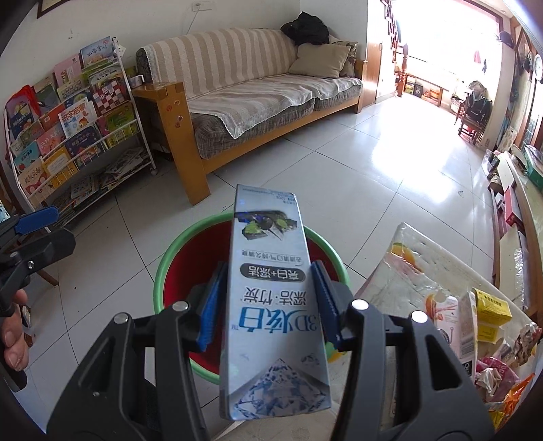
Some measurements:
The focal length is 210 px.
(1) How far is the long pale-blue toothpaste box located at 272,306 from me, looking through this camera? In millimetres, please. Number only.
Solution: 90
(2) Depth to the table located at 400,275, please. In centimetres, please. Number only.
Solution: 25.5
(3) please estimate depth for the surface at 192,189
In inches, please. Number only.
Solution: 37.5
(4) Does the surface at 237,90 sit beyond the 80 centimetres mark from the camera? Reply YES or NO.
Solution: YES
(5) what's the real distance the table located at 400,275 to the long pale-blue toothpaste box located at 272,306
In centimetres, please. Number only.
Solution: 25.8
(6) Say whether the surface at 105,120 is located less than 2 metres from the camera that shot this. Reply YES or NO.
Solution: YES
